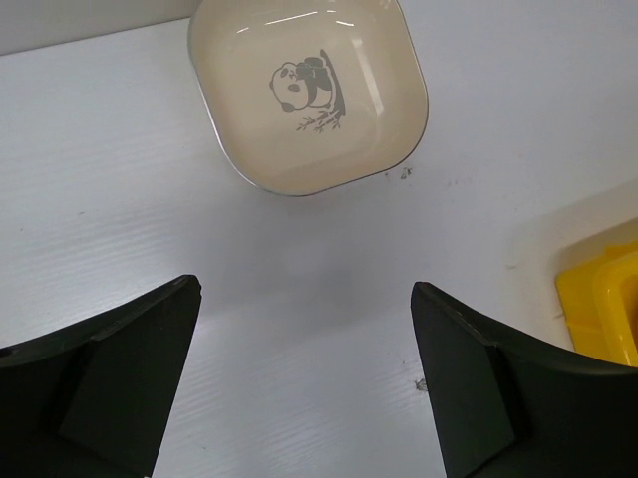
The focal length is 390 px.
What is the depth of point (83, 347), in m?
0.081
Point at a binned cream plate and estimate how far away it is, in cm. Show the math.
Pixel: (313, 87)
Opposite edges: (204, 98), (427, 98)
Apparent span = 427 - 204 = 223 px
Real span ≈ 15.7 cm
Depth = focal length · real span / apparent span = 390 · 15.7 / 223 = 27.5 cm
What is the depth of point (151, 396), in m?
0.110
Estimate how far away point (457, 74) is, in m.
0.307
